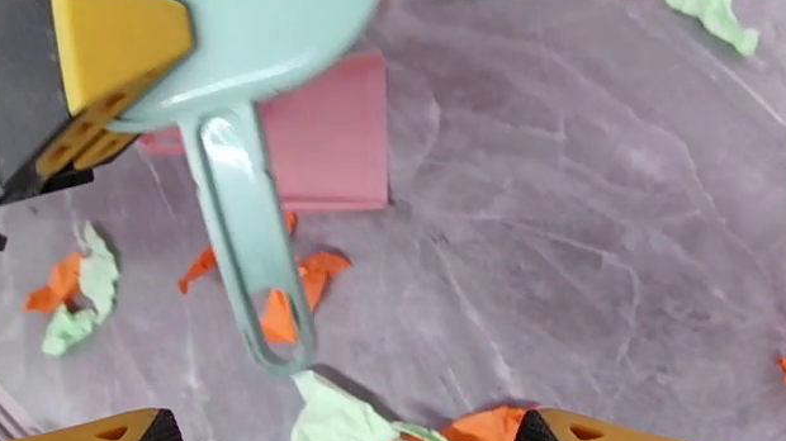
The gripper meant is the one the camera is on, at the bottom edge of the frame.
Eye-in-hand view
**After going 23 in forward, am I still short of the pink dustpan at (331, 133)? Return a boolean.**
False

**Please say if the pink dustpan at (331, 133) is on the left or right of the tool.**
Left.

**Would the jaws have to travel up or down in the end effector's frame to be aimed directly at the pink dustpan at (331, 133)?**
Down.

